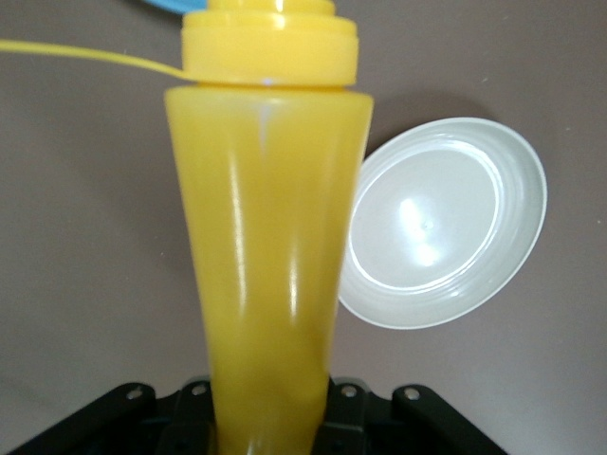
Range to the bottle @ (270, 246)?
Approx. 0.082 m.
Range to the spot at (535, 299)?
Approx. 0.404 m.
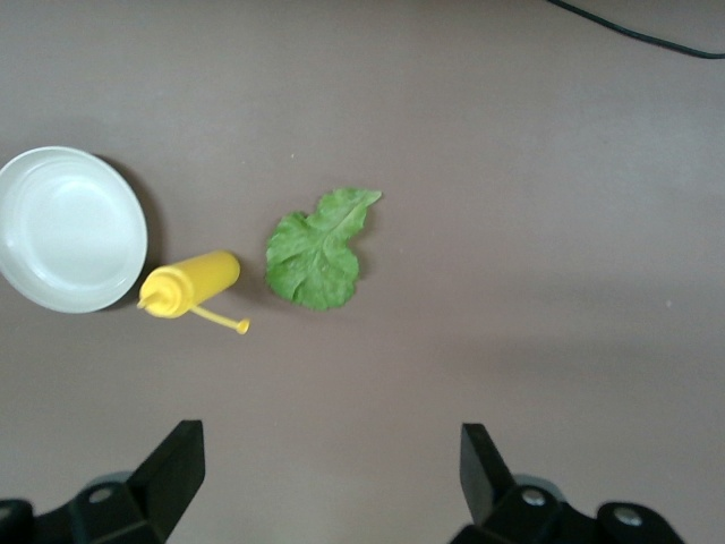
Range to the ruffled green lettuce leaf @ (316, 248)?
Approx. 0.522 m.
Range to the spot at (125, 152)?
Approx. 0.524 m.
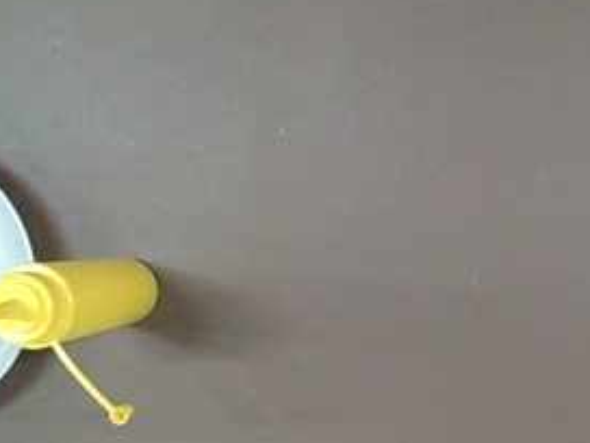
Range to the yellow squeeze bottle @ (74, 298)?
Approx. 0.491 m.
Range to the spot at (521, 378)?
Approx. 0.568 m.
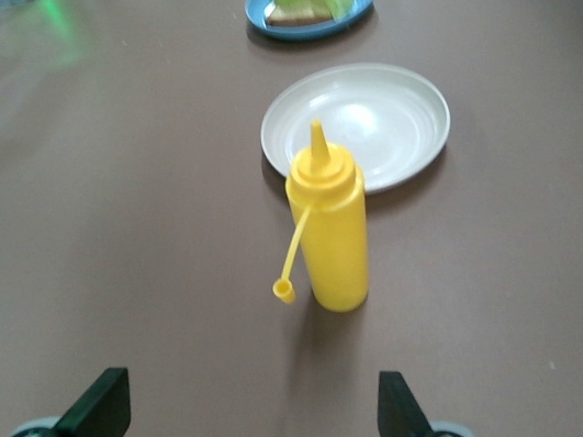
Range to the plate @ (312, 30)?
Approx. 0.597 m.
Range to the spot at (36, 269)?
Approx. 0.440 m.
